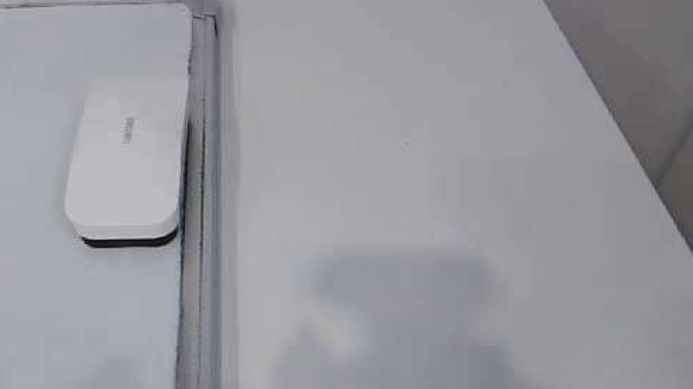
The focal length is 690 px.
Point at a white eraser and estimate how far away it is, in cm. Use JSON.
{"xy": [123, 192], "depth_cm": 37.3}
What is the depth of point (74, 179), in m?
0.378
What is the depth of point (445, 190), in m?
0.422
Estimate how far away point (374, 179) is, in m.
0.426
